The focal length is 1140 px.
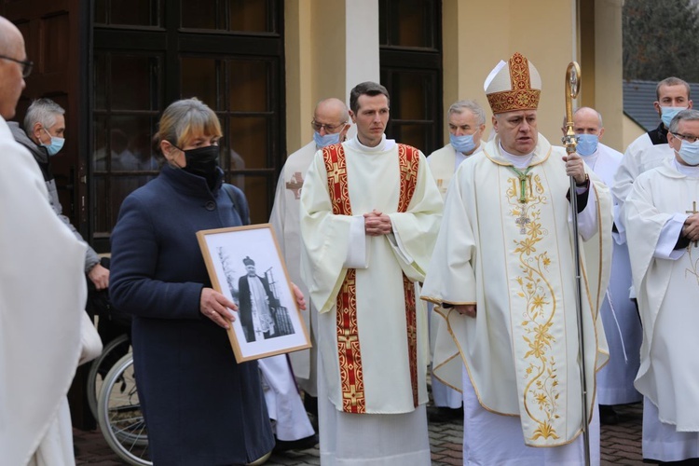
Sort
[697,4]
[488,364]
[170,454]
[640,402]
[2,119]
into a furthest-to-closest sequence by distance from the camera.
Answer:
1. [697,4]
2. [640,402]
3. [488,364]
4. [170,454]
5. [2,119]

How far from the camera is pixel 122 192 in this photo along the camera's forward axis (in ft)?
28.7

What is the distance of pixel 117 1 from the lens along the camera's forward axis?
863 centimetres

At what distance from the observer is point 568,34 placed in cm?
1045

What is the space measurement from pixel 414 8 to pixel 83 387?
492 cm

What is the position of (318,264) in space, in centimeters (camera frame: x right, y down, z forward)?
(-16, 16, 582)

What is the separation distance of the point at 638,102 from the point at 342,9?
1331 centimetres

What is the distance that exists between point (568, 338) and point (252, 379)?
1738mm

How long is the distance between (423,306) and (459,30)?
456 cm

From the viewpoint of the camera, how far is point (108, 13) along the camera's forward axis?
338 inches

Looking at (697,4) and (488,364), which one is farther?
(697,4)

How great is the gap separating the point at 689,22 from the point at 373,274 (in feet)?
114

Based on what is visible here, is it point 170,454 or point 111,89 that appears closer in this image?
point 170,454

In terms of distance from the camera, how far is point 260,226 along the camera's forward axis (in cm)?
432

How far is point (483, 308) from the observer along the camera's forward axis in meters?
5.43

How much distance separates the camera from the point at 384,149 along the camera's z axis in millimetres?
5988

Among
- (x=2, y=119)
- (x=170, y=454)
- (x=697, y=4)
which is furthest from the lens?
(x=697, y=4)

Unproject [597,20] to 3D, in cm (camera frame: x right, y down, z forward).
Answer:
(269, -231, 1234)

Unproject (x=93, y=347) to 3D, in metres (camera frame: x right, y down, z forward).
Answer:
(-0.71, 0.31, 3.13)

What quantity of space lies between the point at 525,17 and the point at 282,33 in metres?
2.43

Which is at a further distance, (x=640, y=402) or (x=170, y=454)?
(x=640, y=402)

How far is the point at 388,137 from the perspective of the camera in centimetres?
994

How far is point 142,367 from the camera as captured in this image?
4188 millimetres
